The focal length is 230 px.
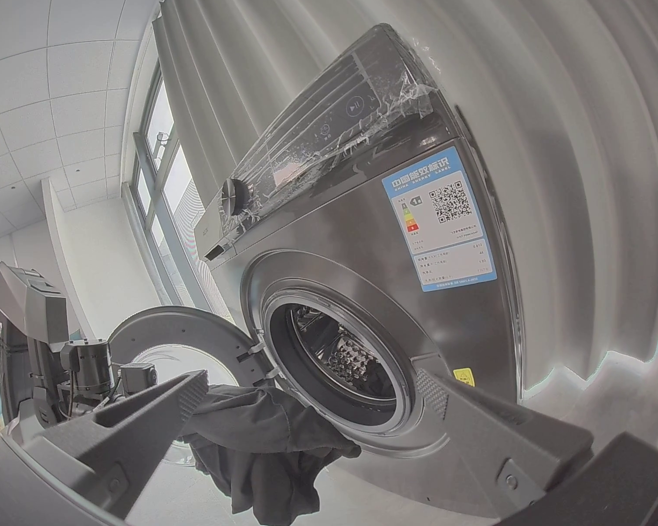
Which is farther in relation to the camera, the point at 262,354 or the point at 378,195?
the point at 262,354

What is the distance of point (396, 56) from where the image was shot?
0.133m

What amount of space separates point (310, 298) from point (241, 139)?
2.799ft

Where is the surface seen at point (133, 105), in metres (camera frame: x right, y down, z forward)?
(-2.135, -1.755, 1.616)

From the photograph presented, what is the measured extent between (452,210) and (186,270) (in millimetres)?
2871

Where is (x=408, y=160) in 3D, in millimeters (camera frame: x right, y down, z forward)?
(64, -82, 168)

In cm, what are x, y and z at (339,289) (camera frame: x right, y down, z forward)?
(1.4, 3.3, 28.3)

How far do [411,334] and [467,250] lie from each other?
0.376 ft

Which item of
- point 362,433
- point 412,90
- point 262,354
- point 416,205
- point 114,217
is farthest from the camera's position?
point 114,217

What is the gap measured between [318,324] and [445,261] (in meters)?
0.572

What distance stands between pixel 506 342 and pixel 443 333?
6.1 centimetres

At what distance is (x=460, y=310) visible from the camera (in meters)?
0.188

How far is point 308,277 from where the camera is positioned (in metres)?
0.313

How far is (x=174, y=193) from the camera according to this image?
210.1cm

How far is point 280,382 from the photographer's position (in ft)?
1.724

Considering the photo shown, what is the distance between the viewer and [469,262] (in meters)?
0.169

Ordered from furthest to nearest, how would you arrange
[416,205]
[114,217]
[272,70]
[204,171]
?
1. [114,217]
2. [204,171]
3. [272,70]
4. [416,205]

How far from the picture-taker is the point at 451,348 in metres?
0.207

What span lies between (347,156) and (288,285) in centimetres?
22.3

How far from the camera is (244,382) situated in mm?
472

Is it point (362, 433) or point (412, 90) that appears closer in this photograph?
point (412, 90)

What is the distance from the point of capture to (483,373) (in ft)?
0.628

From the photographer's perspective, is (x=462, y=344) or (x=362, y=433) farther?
(x=362, y=433)
